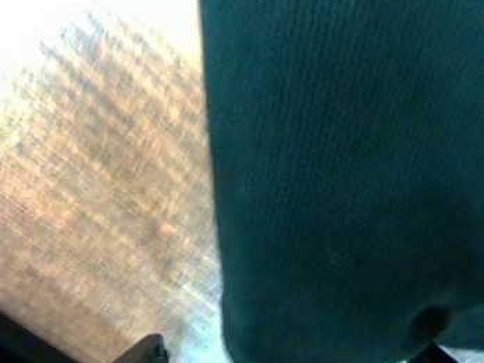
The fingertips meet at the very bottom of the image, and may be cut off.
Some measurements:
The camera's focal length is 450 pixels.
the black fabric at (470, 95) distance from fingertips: 2.5 in
